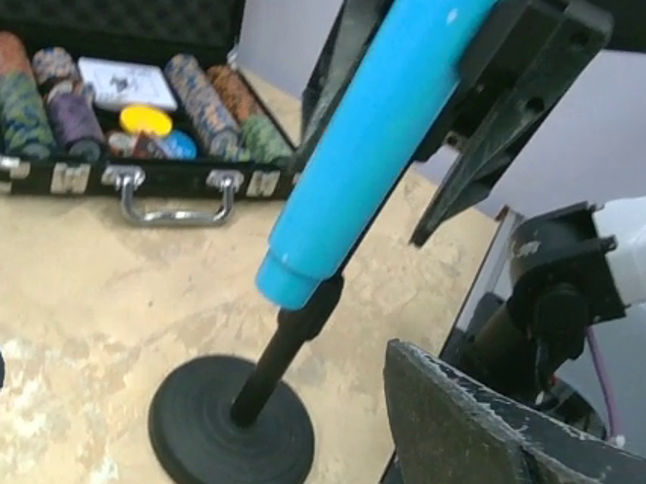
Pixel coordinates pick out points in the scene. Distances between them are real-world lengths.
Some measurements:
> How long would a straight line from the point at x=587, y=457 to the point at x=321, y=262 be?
The vector from the point at x=587, y=457 to the point at x=321, y=262 has a length of 0.180 m.
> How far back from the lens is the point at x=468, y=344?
The estimated depth of the point at x=468, y=344 from the camera is 0.568 m.
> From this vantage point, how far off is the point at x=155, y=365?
The camera sees the point at x=155, y=365 at a depth of 0.430 m.
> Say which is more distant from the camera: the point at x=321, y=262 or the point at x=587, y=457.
Ranking the point at x=321, y=262 and the point at x=587, y=457 by depth, the farther comes out as the point at x=321, y=262.
